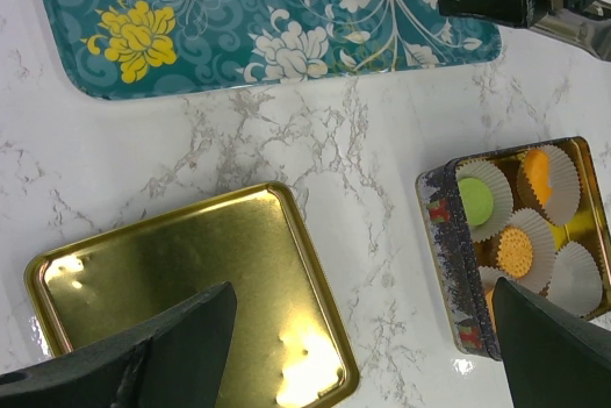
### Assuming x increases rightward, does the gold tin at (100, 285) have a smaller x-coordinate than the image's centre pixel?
yes

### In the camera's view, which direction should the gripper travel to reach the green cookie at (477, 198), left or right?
right

